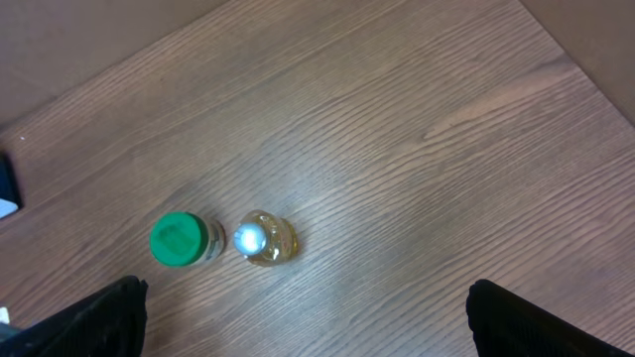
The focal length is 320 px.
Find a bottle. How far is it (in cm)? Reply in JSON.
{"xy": [265, 239], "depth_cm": 37.0}
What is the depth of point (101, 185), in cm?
49.8
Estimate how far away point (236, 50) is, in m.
0.527
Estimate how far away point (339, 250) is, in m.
0.449
